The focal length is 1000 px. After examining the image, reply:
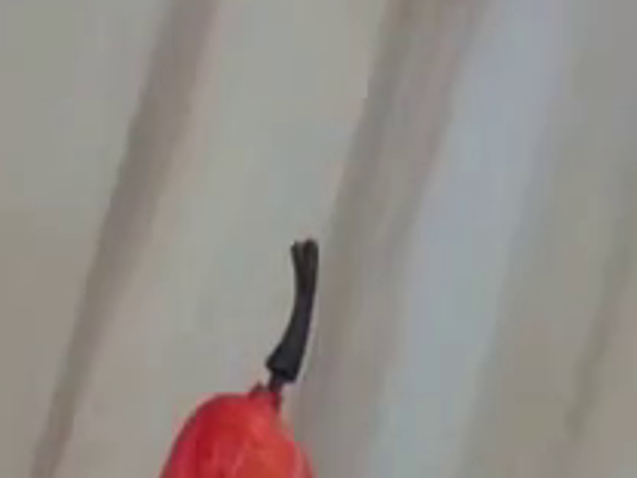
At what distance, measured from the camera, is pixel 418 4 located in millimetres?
232

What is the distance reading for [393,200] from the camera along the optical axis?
22.3cm

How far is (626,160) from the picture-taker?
246 mm

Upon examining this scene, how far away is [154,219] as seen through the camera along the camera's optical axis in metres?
0.202

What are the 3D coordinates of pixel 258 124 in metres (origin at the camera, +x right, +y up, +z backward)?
(-0.013, 0.024, -0.214)

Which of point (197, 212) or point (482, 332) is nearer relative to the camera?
point (197, 212)

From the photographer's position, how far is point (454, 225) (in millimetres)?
228

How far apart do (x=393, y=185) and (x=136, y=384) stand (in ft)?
0.233

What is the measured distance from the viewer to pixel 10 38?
0.645 feet

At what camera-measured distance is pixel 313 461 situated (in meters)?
0.208

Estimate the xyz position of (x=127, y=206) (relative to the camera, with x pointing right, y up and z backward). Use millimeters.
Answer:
(-39, 7, -201)

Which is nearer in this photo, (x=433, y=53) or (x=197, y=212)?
(x=197, y=212)

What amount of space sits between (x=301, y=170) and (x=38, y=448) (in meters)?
0.080

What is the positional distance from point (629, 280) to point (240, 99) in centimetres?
9.9

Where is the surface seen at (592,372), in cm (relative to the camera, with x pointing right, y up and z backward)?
(6.0, -3.1, -23.6)

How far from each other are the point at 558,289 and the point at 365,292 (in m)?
0.046

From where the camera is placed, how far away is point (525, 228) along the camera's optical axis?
0.769 ft

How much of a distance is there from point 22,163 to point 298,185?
0.190ft

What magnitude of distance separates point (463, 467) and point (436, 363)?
0.077ft

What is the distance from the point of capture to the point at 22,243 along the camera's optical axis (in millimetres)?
191
